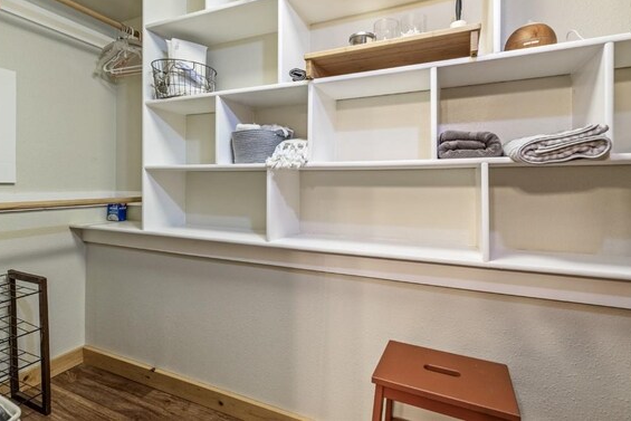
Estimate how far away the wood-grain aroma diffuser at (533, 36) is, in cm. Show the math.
Edge pixels: (504, 46), (557, 38)
Physical span ≈ 16.4 cm
Span in the image = sqrt((557 - 504)^2 + (46 - 38)^2) = 54 px
Focal length ≈ 310 px
Distance from the camera = focal length * physical span / span in the image = 310 * 16.4 / 54 = 94.1 cm
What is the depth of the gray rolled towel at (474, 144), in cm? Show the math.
Edge pixels: (437, 146), (501, 144)
Physical span ≈ 20.8 cm
Span in the image = sqrt((501 - 437)^2 + (146 - 144)^2) = 64 px
Distance from the camera = focal length * physical span / span in the image = 310 * 20.8 / 64 = 100.8 cm
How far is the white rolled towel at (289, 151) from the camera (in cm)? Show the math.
Edge pixels: (265, 161), (307, 161)
Physical span ≈ 16.4 cm
Span in the image = 307 - 265 = 42 px
Distance from the camera = focal length * physical span / span in the image = 310 * 16.4 / 42 = 121.0 cm
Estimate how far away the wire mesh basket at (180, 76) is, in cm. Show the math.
Edge pixels: (153, 79), (216, 71)
Physical span ≈ 30.7 cm
Span in the image = sqrt((216 - 153)^2 + (79 - 71)^2) = 64 px
Distance from the camera = focal length * physical span / span in the image = 310 * 30.7 / 64 = 148.7 cm
